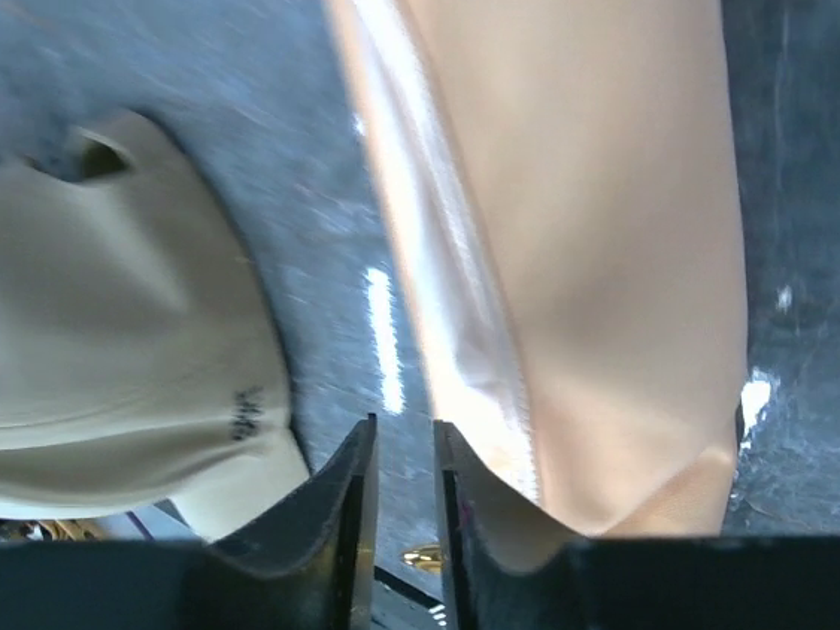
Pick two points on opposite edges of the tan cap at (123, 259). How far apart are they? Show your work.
Actual size ≈ 15.3 cm
Opposite edges: (123, 114), (123, 509)
Apparent size = 509 − 114 = 395 px
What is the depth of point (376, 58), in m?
0.131
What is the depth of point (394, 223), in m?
0.153
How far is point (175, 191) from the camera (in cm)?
19.7
